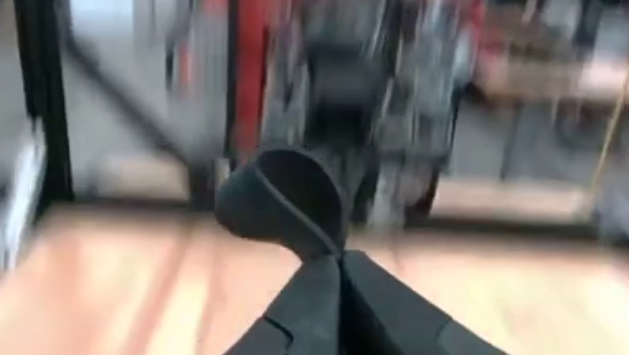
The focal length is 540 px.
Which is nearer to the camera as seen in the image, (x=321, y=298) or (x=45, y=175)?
(x=321, y=298)

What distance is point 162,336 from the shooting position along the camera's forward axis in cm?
46.2

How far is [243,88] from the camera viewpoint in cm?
238.6

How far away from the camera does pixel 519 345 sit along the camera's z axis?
49.4 cm

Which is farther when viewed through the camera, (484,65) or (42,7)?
(484,65)

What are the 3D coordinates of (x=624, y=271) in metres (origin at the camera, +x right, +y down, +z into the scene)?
(0.355, 0.108, 0.633)

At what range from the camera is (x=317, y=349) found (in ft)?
0.216

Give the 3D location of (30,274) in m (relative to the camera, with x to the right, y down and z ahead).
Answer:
(-0.291, 0.100, 0.527)

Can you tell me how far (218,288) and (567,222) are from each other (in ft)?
1.498

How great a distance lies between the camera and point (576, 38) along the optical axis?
2986 mm

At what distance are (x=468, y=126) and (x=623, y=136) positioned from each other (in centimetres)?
101.4

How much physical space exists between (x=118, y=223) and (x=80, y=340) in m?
0.217

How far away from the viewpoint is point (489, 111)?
3523 millimetres

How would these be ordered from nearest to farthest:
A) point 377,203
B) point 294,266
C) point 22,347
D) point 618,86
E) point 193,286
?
point 22,347 → point 193,286 → point 294,266 → point 377,203 → point 618,86

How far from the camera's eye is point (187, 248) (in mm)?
602

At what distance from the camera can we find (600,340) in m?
0.512

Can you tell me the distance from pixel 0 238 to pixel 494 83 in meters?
1.934

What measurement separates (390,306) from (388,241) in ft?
1.932

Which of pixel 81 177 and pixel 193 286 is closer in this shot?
pixel 193 286

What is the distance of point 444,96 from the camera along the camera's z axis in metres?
2.106

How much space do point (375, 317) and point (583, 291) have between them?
1.945 ft

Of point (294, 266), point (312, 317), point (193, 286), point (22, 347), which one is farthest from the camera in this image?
point (294, 266)

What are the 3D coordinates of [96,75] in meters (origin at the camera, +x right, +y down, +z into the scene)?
(-0.249, -0.117, 0.595)
